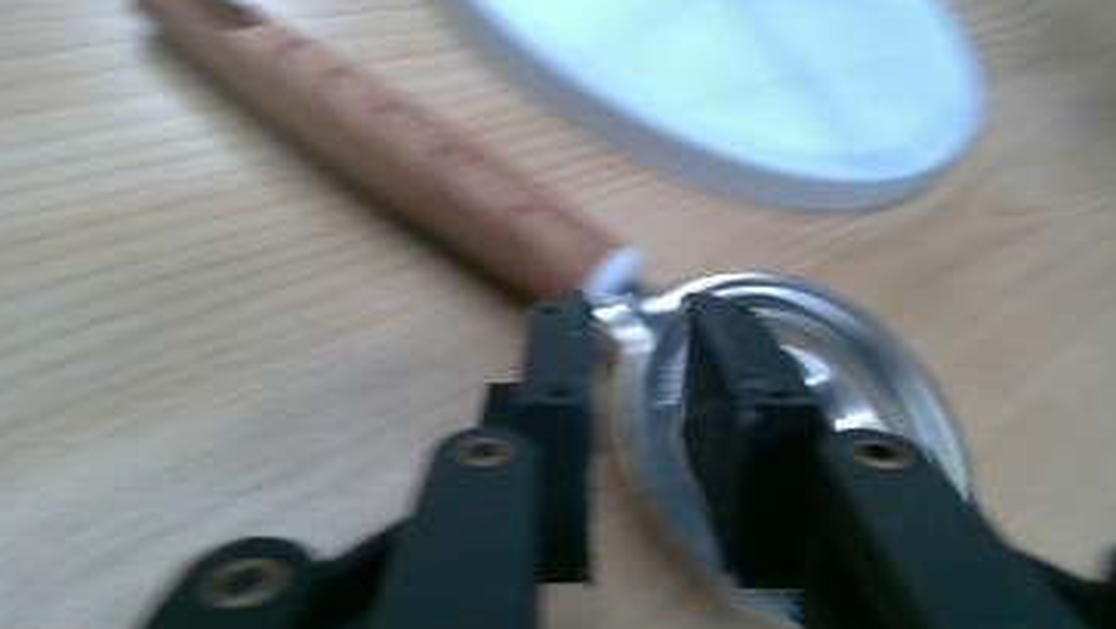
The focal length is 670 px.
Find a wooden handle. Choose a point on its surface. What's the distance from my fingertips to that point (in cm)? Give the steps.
Where the fingertips would meet: pixel (630, 351), depth ≈ 11.2 cm
Wooden handle: pixel (463, 195), depth ≈ 13.2 cm
Ahead = object depth - fingertip depth = 13.2 - 11.2 = 2.0 cm
Right of the fingertips ≈ -3.1 cm
Down from the fingertips ≈ -3.0 cm
Total distance = √(ahead² + right² + down²) = √(2.0² + (-3.1)² + (-3.0)²) = 4.8 cm
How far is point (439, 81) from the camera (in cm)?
16.8
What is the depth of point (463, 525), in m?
0.061
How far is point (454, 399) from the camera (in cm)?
12.5
